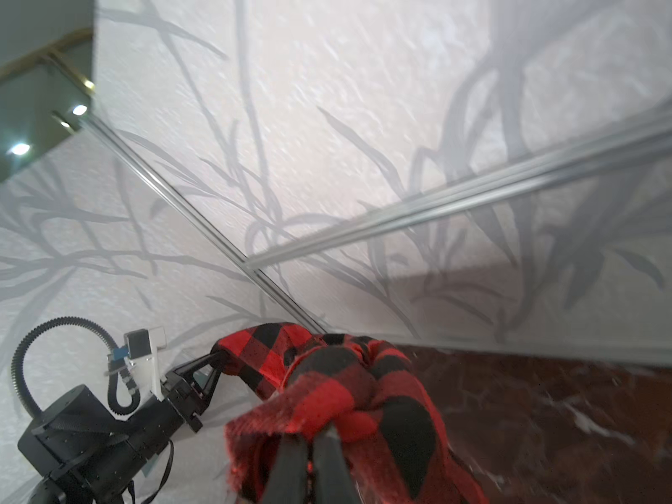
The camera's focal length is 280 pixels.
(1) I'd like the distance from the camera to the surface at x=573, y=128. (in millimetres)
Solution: 345 millimetres from the camera.
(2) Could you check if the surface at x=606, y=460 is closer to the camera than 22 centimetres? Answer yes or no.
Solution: no
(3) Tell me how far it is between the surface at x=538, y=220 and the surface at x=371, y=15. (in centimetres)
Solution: approx 34.3 centimetres
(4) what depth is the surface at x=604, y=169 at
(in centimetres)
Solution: The surface at x=604, y=169 sits about 36.3 centimetres away.
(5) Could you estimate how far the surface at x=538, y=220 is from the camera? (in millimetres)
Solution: 440 millimetres from the camera.
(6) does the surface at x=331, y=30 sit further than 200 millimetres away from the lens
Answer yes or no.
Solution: yes
